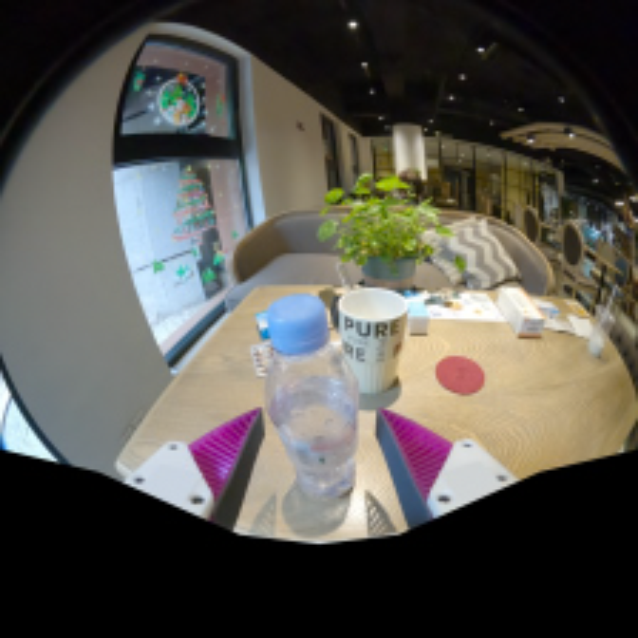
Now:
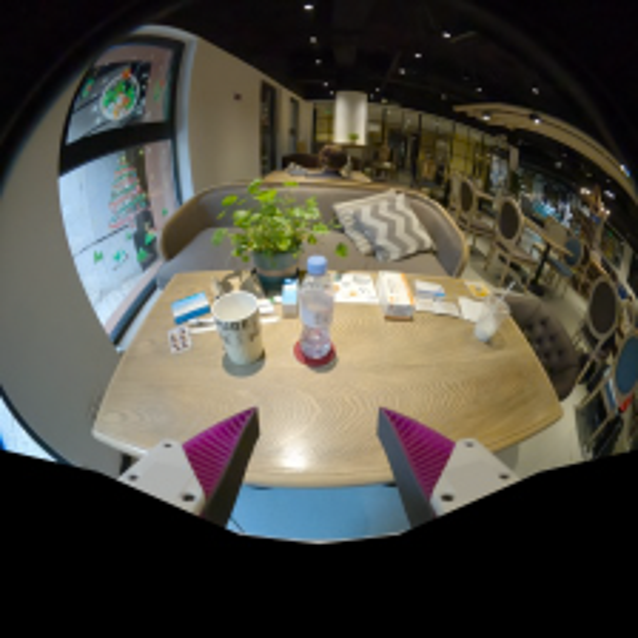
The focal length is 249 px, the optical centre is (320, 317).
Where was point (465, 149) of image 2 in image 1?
[517, 179]
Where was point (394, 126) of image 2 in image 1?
[448, 162]
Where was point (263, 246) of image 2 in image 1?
[383, 246]
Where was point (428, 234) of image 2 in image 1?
[513, 262]
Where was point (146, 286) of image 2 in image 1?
[211, 311]
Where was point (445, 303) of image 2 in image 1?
[560, 320]
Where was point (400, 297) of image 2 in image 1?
[531, 311]
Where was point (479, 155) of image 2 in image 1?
[530, 184]
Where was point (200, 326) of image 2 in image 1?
hidden
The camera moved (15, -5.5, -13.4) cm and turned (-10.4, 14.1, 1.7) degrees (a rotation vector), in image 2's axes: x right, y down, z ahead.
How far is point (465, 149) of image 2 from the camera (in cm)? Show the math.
In image 1: (517, 179)
Lens distortion: too large to triangulate
Depth ≈ 409.8 cm
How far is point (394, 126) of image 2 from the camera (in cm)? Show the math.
In image 1: (448, 162)
Lens distortion: too large to triangulate
Depth ≈ 416.7 cm
